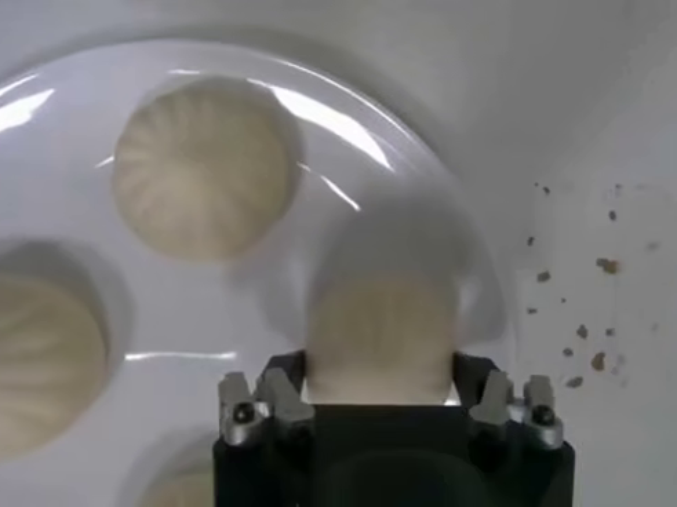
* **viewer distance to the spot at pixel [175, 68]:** 21.4 cm
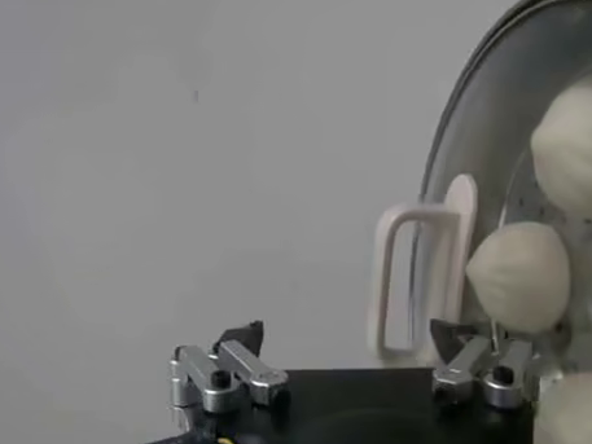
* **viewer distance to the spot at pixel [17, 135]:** 55.2 cm
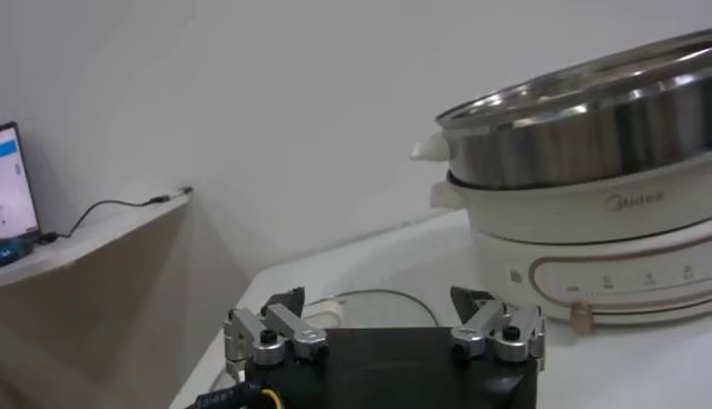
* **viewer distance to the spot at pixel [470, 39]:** 67.3 cm
